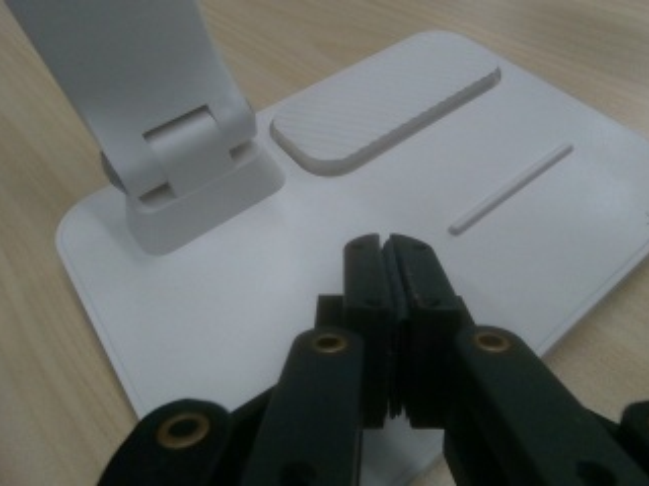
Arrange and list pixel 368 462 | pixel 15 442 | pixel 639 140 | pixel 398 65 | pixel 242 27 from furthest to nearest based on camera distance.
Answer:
pixel 242 27 → pixel 398 65 → pixel 639 140 → pixel 15 442 → pixel 368 462

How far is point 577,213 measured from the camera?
12.5 centimetres

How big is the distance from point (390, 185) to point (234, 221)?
4.9cm

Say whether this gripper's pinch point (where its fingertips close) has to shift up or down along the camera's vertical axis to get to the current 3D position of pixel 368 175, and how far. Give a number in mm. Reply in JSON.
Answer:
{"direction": "up", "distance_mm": 28}

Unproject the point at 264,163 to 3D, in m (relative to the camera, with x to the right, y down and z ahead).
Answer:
(-0.018, -0.024, 0.132)

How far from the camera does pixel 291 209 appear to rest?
0.438 ft

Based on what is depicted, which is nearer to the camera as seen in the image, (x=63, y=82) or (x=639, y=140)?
(x=63, y=82)

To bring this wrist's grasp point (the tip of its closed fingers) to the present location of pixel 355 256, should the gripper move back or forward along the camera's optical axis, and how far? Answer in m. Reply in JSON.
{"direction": "back", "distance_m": 0.022}

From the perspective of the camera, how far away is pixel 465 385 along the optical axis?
0.063m

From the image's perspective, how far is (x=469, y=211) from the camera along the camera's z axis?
0.420 ft

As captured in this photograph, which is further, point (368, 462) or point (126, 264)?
point (126, 264)

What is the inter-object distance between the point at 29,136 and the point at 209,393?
0.159m

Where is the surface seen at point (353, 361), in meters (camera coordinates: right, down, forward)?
(0.004, 0.017, 0.063)

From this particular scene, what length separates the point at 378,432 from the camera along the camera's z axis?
82 mm

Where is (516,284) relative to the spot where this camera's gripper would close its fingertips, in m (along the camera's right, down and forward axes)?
(0.036, 0.004, 0.002)

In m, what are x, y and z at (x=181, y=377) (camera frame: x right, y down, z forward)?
(-0.034, 0.032, 0.107)

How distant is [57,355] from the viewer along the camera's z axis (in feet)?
0.430

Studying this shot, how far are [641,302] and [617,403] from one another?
0.109ft

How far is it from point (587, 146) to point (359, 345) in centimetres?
11.8

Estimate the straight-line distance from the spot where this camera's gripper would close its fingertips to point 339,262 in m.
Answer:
0.014

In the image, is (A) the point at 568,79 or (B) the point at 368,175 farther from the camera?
(A) the point at 568,79

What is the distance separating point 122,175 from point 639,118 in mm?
188

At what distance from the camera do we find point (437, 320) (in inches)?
2.81

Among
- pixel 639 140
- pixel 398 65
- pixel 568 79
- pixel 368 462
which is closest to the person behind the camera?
pixel 368 462

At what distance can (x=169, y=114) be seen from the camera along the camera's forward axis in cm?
11.3

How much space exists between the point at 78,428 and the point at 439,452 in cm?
9.3

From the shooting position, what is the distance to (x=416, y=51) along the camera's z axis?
172mm
